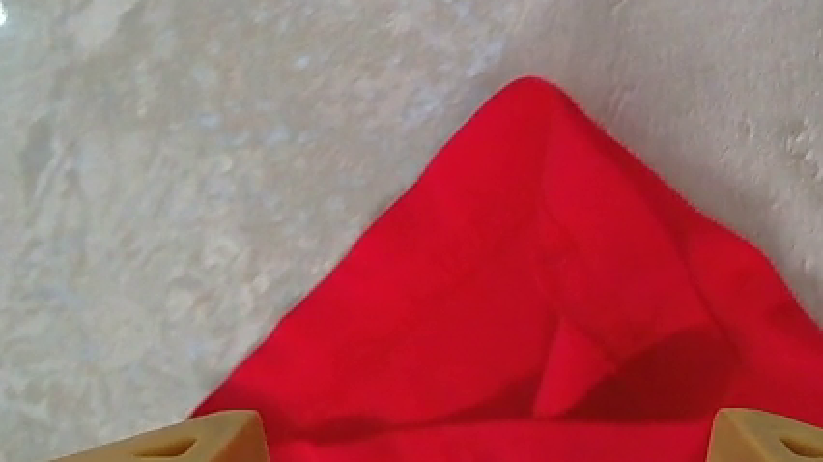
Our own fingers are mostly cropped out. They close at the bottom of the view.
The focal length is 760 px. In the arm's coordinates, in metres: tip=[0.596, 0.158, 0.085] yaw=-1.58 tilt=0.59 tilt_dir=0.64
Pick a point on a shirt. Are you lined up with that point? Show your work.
Shirt: pixel (536, 273)
Where the gripper would land: (602, 341)
Error right in the image ~ -0.014 m
Error up in the image ~ 0.012 m
Image right, in the arm's axes = (cos(yaw), sin(yaw)) = (cos(-1.58), sin(-1.58)) = (-0.009, -1.000)
Image up, in the arm's axes = (-sin(yaw), cos(yaw)) = (1.000, -0.009)
Move = error right * image right + error up * image up = -0.014 * (-0.009, -1.000) + 0.012 * (1.000, -0.009) = (0.012, 0.014) m
Goal = tip + move = (0.596, 0.158) + (0.012, 0.014) = (0.608, 0.172) m
Length of the move = sqrt(0.012**2 + 0.014**2) = 0.018 m
Lined up (within 0.02 m)? 0.018 < 0.02, so yes
